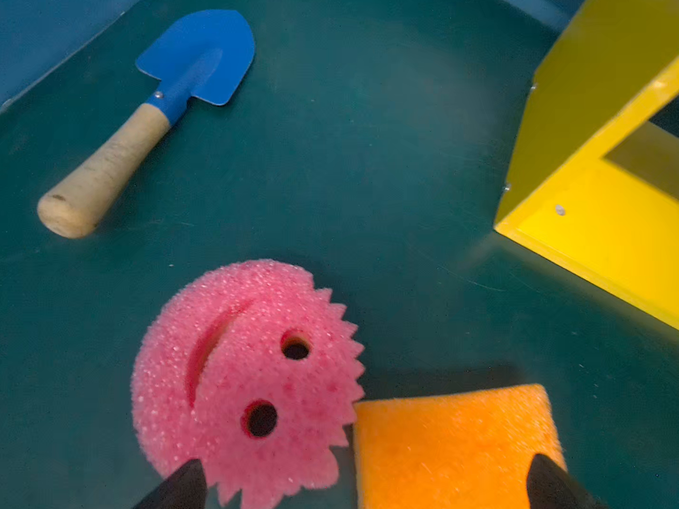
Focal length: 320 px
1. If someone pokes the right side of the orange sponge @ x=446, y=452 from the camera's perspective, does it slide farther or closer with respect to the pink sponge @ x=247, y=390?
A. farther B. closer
B.
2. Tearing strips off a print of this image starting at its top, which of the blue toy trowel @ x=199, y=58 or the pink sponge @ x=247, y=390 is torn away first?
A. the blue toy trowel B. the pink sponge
A.
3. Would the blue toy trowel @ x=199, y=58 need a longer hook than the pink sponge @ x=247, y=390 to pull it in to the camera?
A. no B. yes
B.
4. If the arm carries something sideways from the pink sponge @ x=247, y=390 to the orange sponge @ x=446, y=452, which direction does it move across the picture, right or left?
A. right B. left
A.
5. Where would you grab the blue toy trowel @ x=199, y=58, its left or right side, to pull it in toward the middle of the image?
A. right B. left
A.
